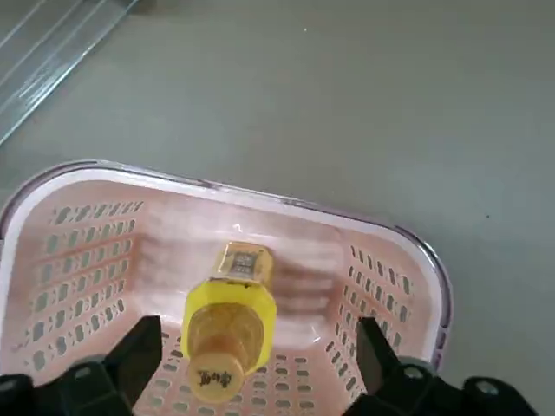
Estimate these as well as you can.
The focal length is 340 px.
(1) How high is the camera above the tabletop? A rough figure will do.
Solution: around 0.39 m
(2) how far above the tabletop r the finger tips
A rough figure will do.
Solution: around 0.23 m
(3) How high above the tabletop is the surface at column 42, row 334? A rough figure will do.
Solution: around 0.14 m
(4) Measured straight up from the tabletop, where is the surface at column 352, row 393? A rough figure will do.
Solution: around 0.11 m
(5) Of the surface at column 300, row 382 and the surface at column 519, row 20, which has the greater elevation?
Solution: the surface at column 300, row 382
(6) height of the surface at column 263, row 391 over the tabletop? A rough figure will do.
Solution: around 0.09 m
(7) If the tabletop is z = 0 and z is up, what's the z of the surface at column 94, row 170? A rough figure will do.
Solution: around 0.17 m
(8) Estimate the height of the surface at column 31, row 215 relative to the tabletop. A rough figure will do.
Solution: around 0.17 m
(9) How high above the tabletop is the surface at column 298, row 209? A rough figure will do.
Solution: around 0.17 m
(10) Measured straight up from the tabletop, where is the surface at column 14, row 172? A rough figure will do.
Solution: around 0.00 m
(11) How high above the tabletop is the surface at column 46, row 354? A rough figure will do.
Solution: around 0.14 m
